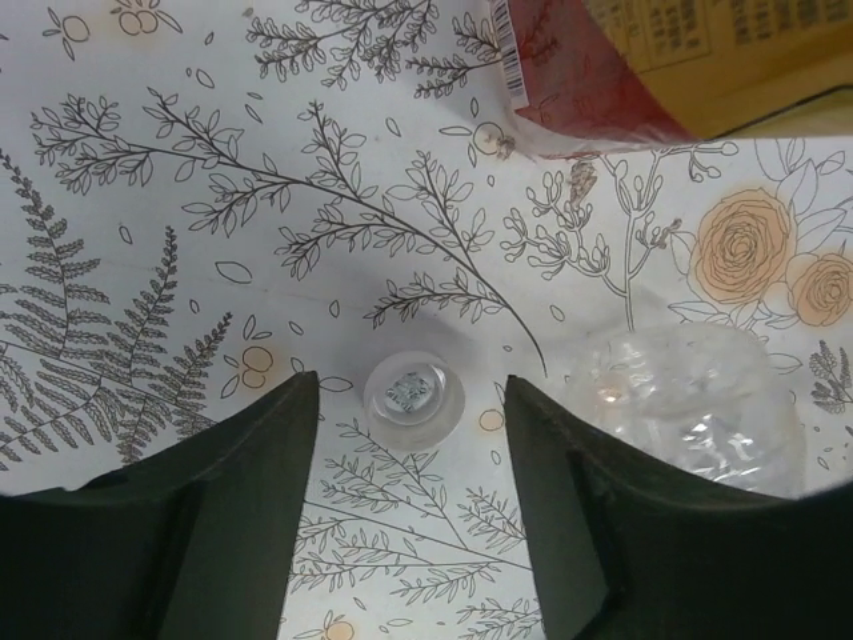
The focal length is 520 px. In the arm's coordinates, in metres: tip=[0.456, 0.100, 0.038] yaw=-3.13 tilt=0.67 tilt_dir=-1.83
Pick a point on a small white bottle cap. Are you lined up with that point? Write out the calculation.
Small white bottle cap: at (413, 392)
Where the gripper would land if it went straight down: (401, 370)
Gap right in the picture: about 0.004 m
Gap up in the picture: about -0.008 m
Picture right, in the arm's axes = (cos(yaw), sin(yaw)) = (cos(-3.13), sin(-3.13)) = (-1.000, -0.012)
Picture up, in the arm's axes = (-sin(yaw), cos(yaw)) = (0.012, -1.000)
Move = gap right * picture right + gap up * picture up = 0.004 * (-1.000, -0.012) + (-0.008) * (0.012, -1.000) = (-0.004, 0.008) m
New position = tip + move = (0.456, 0.100) + (-0.004, 0.008) = (0.452, 0.108) m
Distance to move = sqrt((-0.004)^2 + 0.008^2) = 0.009 m
Lined up (within 0.02 m)? 0.009 < 0.02, so yes
